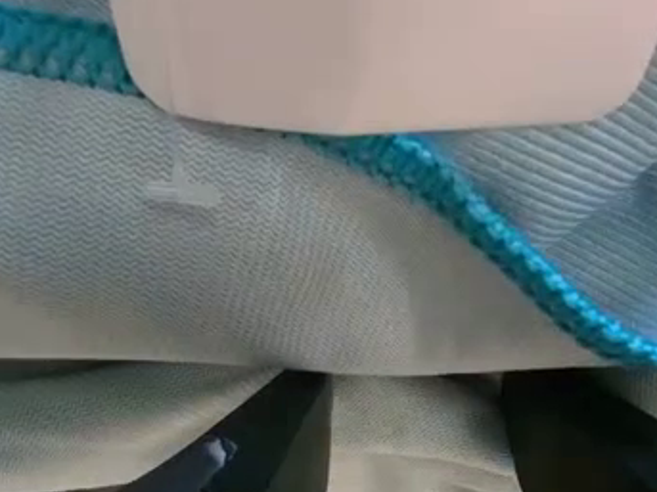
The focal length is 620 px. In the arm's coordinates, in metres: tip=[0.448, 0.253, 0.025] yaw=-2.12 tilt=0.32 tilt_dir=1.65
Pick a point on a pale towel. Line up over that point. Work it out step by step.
Pale towel: pixel (416, 418)
Spot straight below the gripper: (433, 384)
Offset right in the image ~ -0.002 m
Offset up in the image ~ -0.002 m
Image right, in the arm's axes = (cos(yaw), sin(yaw)) = (cos(-2.12), sin(-2.12)) = (-0.522, -0.853)
Image up, in the arm's axes = (-sin(yaw), cos(yaw)) = (0.853, -0.522)
Move = offset right * image right + offset up * image up = -0.002 * (-0.522, -0.853) + (-0.002) * (0.853, -0.522) = (-0.001, 0.003) m
Goal = tip + move = (0.448, 0.253) + (-0.001, 0.003) = (0.447, 0.256) m
Length of the move = sqrt((-0.001)**2 + 0.003**2) = 0.003 m
Lined up before moving (within 0.02 m)? 0.003 < 0.02, so yes
